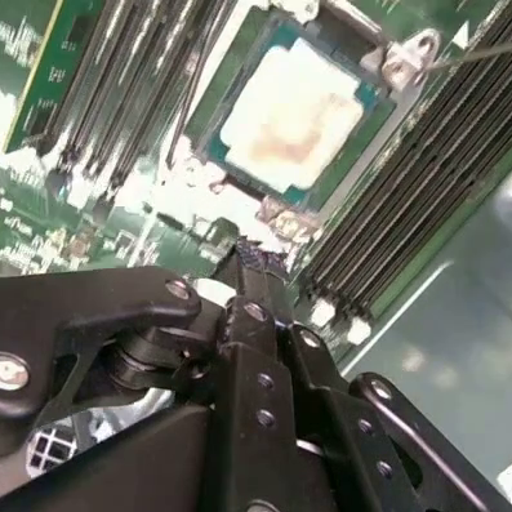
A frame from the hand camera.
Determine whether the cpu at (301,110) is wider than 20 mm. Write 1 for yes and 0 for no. 1
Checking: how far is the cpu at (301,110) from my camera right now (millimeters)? 188 mm
